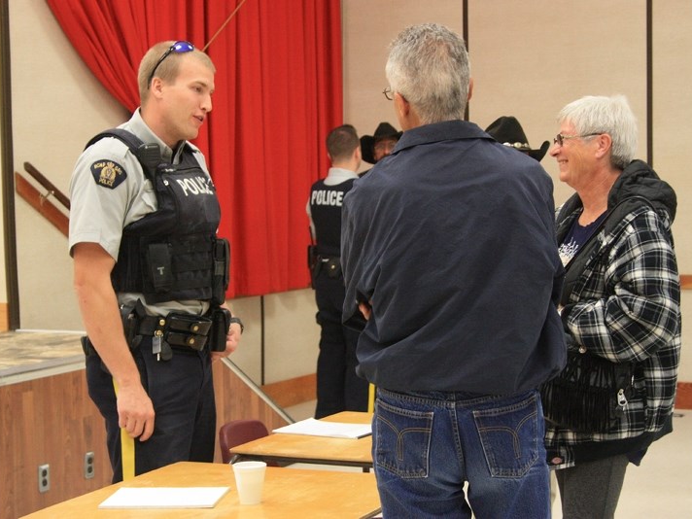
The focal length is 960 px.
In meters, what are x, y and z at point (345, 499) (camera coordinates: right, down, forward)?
(0.00, 0.53, 2.10)

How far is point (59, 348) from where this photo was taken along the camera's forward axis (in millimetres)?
4117

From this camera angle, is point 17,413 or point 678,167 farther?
point 678,167

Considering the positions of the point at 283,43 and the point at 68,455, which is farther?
the point at 283,43

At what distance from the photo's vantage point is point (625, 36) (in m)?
6.82

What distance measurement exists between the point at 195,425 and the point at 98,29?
3.05 m

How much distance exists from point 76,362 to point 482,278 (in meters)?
2.66

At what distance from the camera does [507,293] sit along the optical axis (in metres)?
1.57

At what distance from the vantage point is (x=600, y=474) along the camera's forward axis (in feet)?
7.70

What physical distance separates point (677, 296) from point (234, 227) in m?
4.26

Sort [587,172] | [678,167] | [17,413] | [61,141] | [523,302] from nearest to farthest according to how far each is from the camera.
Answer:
[523,302] → [587,172] → [17,413] → [61,141] → [678,167]

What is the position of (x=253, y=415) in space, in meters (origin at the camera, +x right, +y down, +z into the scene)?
(-0.47, 0.79, 4.87)

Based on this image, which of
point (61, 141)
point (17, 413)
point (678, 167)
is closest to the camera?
point (17, 413)

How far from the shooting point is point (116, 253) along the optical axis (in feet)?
7.92

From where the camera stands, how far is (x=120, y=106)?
5.34 meters

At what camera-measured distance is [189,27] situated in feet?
19.2

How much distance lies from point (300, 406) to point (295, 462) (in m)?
4.32

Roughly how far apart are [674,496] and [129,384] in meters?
3.18

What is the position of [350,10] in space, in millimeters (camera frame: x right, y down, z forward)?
(36, -2032, 7789)

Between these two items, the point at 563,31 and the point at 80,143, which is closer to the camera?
the point at 80,143

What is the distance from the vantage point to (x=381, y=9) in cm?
770

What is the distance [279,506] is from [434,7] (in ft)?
20.0

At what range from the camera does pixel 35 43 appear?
480 cm
